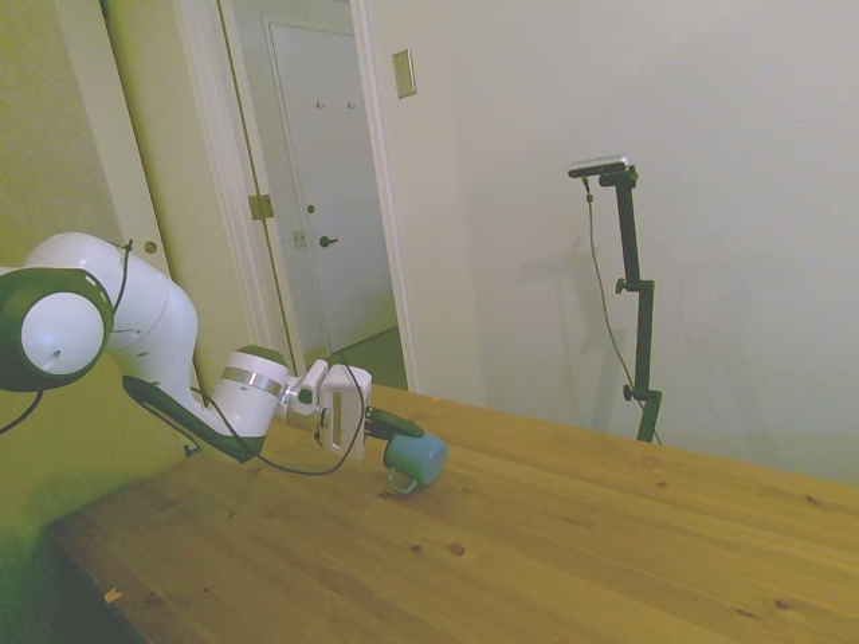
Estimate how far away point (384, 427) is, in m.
0.885
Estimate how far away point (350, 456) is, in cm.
94.2
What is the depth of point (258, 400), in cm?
78.7
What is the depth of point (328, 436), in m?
0.923
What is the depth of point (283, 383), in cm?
83.1
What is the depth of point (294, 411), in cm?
86.7
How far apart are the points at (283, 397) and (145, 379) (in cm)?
26.6
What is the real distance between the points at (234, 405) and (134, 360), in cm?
18.9
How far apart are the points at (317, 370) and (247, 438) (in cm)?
14.8
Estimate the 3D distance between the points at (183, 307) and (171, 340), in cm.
4.1
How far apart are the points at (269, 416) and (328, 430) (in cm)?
13.5
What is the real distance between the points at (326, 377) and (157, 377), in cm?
26.4
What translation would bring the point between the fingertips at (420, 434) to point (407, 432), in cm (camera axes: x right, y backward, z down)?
-2.2, 1.1, -0.5
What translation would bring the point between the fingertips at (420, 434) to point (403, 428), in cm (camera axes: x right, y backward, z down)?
-2.9, 1.5, -1.2
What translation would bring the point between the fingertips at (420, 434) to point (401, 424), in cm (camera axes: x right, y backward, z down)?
-3.1, 1.0, -1.8
